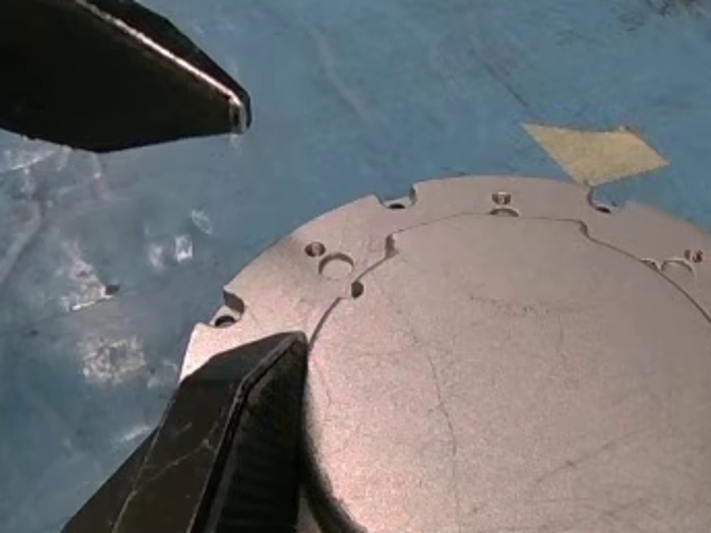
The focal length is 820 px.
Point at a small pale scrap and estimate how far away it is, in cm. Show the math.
Position in the image: (594, 158)
Opposite edges: (549, 154), (667, 159)
Apparent size = √((667 - 549)² + (159 - 154)²) = 118 px
Actual size ≈ 2.9 cm
Distance from the camera = focal length × actual size / apparent size = 820 × 2.9 / 118 = 20.2 cm
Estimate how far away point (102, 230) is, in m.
0.183
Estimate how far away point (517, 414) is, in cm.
9.5
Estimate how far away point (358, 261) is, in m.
0.120
